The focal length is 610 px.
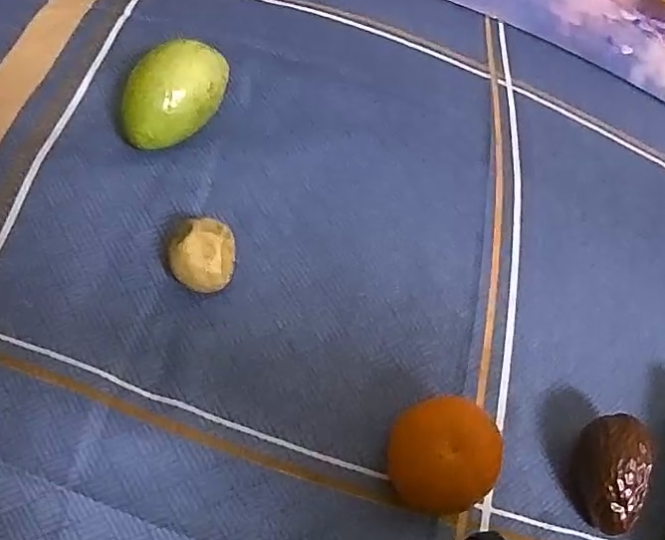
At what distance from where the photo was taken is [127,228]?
0.710 ft

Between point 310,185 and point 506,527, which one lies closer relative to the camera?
point 506,527

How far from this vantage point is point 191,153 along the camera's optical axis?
24.1 centimetres

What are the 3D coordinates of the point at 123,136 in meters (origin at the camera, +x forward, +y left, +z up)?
(0.236, 0.083, 0.056)

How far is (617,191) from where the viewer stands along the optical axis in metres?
0.300

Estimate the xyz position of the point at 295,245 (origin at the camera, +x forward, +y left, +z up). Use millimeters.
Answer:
(231, 14, 9)

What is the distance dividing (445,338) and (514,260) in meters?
0.054

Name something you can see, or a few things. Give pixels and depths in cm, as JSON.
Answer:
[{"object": "green fruit", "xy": [175, 92], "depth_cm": 22.2}]

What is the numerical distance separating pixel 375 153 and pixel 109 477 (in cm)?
17.2

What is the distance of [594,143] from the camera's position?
31.4 cm

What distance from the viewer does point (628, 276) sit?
0.890 ft

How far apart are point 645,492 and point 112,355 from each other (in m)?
0.202

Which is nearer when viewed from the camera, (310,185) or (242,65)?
(310,185)

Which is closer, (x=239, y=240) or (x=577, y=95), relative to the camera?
(x=239, y=240)

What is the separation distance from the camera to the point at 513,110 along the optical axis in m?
0.306

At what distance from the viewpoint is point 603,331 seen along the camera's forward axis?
0.825 feet

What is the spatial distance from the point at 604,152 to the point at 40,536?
323 mm

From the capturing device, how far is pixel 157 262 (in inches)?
8.38
